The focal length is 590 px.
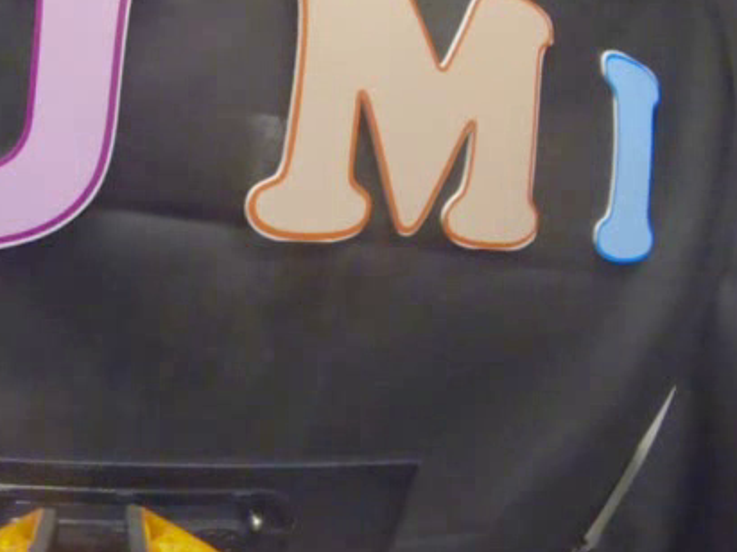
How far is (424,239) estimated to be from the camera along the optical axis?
52.4 centimetres

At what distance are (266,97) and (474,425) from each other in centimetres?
43.7

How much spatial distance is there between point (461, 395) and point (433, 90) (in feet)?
1.10

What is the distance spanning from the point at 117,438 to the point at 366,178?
0.32 m

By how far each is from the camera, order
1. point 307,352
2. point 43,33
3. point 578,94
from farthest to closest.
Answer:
point 578,94 → point 307,352 → point 43,33

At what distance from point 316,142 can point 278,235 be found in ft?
0.28

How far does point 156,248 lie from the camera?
41.8cm

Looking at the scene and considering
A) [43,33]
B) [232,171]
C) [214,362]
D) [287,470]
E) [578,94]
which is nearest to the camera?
[287,470]

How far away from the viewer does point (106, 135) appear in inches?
14.66

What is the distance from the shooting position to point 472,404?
0.61 metres

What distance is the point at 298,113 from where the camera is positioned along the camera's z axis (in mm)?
418

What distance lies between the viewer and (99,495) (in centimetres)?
24.5

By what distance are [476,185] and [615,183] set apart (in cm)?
24.5

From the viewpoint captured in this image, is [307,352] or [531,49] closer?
[307,352]

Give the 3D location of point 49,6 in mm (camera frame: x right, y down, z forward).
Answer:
(-202, -225, 328)

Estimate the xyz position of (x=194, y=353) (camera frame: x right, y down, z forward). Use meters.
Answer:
(-0.139, 0.073, 0.456)

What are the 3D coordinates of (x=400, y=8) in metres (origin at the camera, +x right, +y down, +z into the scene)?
(0.047, -0.246, 0.444)

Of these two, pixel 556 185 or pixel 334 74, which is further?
pixel 556 185

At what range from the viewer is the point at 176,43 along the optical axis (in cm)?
37.8

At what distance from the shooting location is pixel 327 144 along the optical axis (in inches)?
17.17

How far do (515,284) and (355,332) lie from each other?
191 millimetres

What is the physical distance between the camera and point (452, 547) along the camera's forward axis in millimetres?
676
